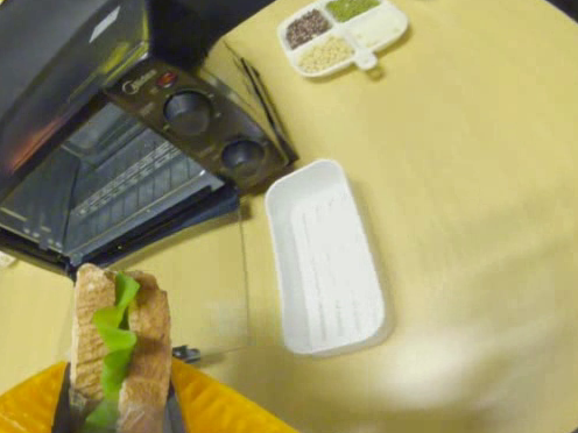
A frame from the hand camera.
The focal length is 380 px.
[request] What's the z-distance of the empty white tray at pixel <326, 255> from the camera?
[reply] Roughly 318 mm from the viewpoint.
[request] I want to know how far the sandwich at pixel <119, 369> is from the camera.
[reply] Roughly 98 mm from the viewpoint.
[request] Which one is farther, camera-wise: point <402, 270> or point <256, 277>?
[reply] Point <256, 277>, by depth.
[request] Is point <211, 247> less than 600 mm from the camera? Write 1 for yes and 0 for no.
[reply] 1
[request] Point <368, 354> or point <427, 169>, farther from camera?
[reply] Point <427, 169> is further.
